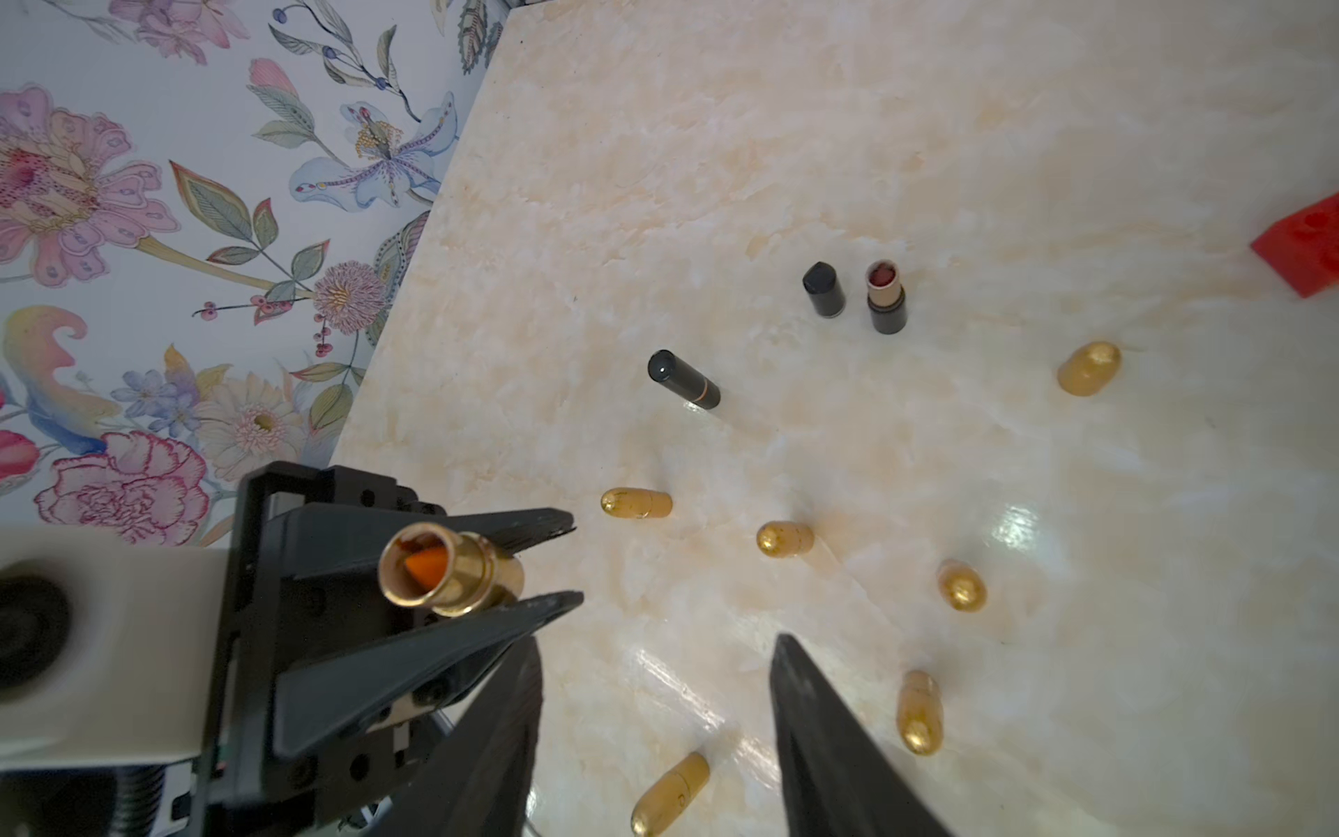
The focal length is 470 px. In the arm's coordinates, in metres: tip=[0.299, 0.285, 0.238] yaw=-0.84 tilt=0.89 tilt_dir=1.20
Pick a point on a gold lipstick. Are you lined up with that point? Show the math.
Gold lipstick: pixel (450, 573)
Where the gripper would land if lowered vertically: (836, 598)
Error right in the image ≈ -0.050 m
Error up in the image ≈ 0.016 m
Image right, in the arm's axes = (cos(yaw), sin(yaw)) = (cos(-0.84), sin(-0.84)) = (0.667, -0.745)
Image up, in the arm's axes = (-sin(yaw), cos(yaw)) = (0.745, 0.667)
Move = error right × image right + error up × image up = -0.050 × (0.667, -0.745) + 0.016 × (0.745, 0.667) = (-0.021, 0.048) m
New position = tip + move = (0.299, 0.285) + (-0.021, 0.048) = (0.278, 0.333) m
Distance to move = √((-0.021)² + 0.048²) = 0.052 m
Lined up (within 0.02 m)? 0.052 ≥ 0.02, so no
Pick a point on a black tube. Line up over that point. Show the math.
Black tube: pixel (681, 379)
Where the gripper would land if lowered vertically: (836, 598)
Error right in the image ≈ -0.068 m
Error up in the image ≈ 0.117 m
Image right, in the arm's axes = (cos(yaw), sin(yaw)) = (cos(-0.84), sin(-0.84)) = (0.667, -0.745)
Image up, in the arm's axes = (-sin(yaw), cos(yaw)) = (0.745, 0.667)
Move = error right × image right + error up × image up = -0.068 × (0.667, -0.745) + 0.117 × (0.745, 0.667) = (0.042, 0.129) m
New position = tip + move = (0.299, 0.285) + (0.042, 0.129) = (0.341, 0.414) m
Distance to move = √(0.042² + 0.129²) = 0.136 m
Lined up before the move (within 0.02 m)? 0.136 ≥ 0.02, so no
